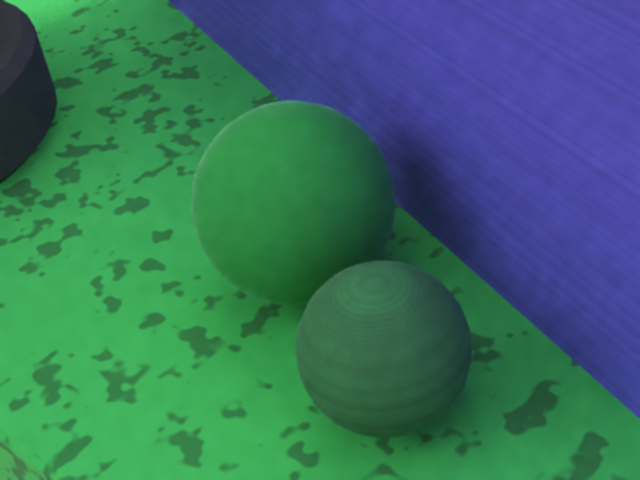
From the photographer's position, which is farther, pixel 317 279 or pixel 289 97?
pixel 289 97

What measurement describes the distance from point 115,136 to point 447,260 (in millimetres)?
145

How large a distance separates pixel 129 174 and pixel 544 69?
184mm

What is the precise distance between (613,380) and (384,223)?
7.2 centimetres

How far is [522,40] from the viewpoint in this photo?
0.252m

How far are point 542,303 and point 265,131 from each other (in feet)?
0.279

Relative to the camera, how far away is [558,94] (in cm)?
24.8

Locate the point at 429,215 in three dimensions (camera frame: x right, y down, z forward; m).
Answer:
(0.033, -0.007, 0.338)

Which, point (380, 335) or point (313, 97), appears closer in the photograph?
point (380, 335)

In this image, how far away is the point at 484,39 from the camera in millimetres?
267

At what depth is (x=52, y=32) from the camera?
487mm

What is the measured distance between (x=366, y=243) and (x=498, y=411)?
0.181 feet

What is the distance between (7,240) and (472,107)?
16.8 cm

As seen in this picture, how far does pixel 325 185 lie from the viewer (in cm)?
28.9

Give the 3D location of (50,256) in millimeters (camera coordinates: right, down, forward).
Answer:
(-86, 5, 361)

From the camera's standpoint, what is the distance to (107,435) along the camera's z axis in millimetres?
297

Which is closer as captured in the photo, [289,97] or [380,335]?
[380,335]

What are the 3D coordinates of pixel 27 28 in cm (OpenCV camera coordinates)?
(-10.8, -7.8, 41.7)

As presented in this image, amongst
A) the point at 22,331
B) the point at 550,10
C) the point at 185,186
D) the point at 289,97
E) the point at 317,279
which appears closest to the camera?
the point at 550,10

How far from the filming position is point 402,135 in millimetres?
332

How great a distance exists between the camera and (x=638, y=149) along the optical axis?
0.230 m

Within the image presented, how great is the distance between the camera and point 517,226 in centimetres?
29.1

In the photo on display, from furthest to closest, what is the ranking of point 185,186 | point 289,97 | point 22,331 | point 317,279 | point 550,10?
point 289,97
point 185,186
point 22,331
point 317,279
point 550,10
